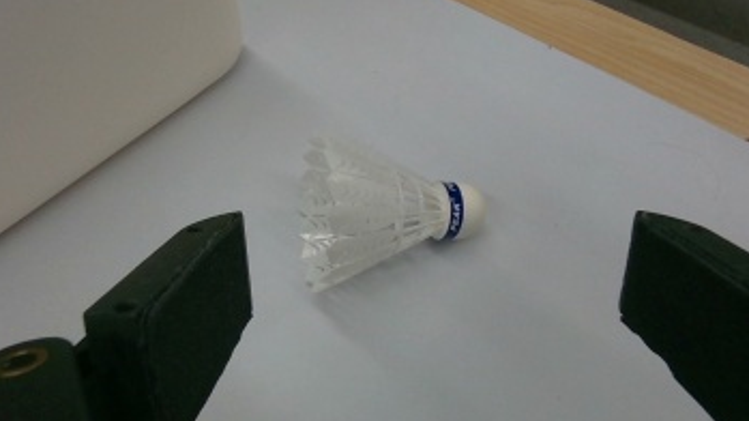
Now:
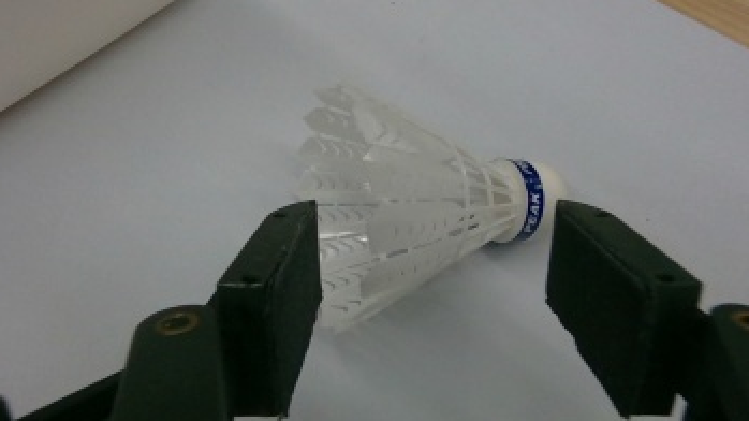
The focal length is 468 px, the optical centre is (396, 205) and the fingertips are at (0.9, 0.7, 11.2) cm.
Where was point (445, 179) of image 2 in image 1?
[385, 194]
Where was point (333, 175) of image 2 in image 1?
[324, 195]
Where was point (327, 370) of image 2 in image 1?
[314, 327]
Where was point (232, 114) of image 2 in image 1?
[256, 157]
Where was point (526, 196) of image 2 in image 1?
[450, 205]
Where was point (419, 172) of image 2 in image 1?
[366, 190]
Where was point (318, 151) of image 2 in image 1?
[314, 179]
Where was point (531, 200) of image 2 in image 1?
[453, 208]
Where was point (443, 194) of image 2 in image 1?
[383, 204]
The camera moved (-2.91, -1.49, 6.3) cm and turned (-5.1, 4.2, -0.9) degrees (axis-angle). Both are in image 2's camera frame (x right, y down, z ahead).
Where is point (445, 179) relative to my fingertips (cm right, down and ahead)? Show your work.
In image 1: (385, 194)
Lens distortion: small
Without the rotation = (385, 194) rotated by (5.1, -4.2, 0.9) degrees = (351, 152)
Shift in x = 351 - 445 = -94 px
Pixels from centre = 351 - 396 = -45 px
Depth = (focal length * move right - pixels from centre * move ahead) / shift = (468 * (-2.91) - (-45) * 6.3) / (-94) = (-1361.88 - (-283.5)) / (-94) = -1078.38 / (-94) = 11.5 cm
Right of the camera = (x - centre x) * depth / focal length = (445 - 396) * 11.5 / 468 = 1.2 cm
Down from the camera = (y - centre y) * depth / focal length = (179 - 205) * 11.5 / 468 = -0.6 cm
From the fingertips = (right, down, depth) - fingertips = (1.2, -0.6, 11.5) - (0.9, 0.7, 11.2) = (0.3, -1.3, 0.3) cm
Between the fingers? maybe
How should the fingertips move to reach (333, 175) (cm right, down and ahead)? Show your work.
In image 1: (324, 195)
Lens distortion: small
Without the rotation = (324, 195) rotated by (5.1, -4.2, 0.9) degrees = (288, 151)
Shift in x = 288 - 333 = -45 px
Pixels from centre = 288 - 396 = -108 px
Depth = (focal length * move right - pixels from centre * move ahead) / shift = (468 * (-2.91) - (-108) * 6.3) / (-45) = (-1361.88 - (-680.4)) / (-45) = -681.48 / (-45) = 15.1 cm
Right of the camera = (x - centre x) * depth / focal length = (333 - 396) * 15.1 / 468 = -2.0 cm
Down from the camera = (y - centre y) * depth / focal length = (175 - 205) * 15.1 / 468 = -1.0 cm
From the fingertips = (right, down, depth) - fingertips = (-2.0, -1.0, 15.1) - (0.9, 0.7, 11.2) = (-2.9, -1.7, 3.9) cm
Between the fingers? no
